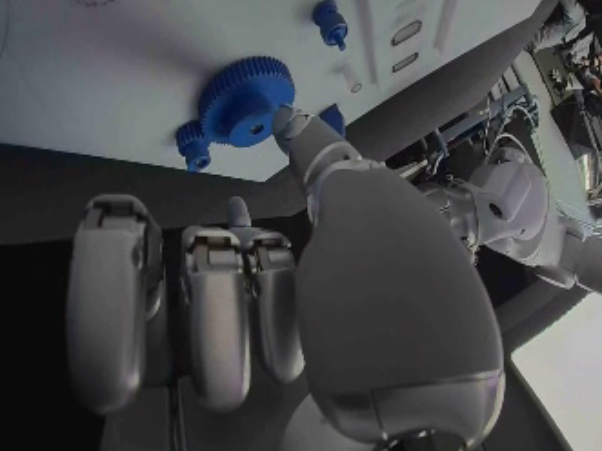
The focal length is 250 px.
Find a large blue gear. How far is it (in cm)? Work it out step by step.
Location: (237, 108)
Opposite edges: (216, 141), (273, 59)
Apparent size = √((273 - 216)² + (141 - 59)²) = 100 px
True size ≈ 5.2 cm
Distance = focal length · true size / apparent size = 250 · 5.2 / 100 = 13.0 cm
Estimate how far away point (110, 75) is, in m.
0.080
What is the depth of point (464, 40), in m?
0.189
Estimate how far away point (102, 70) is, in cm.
7.6
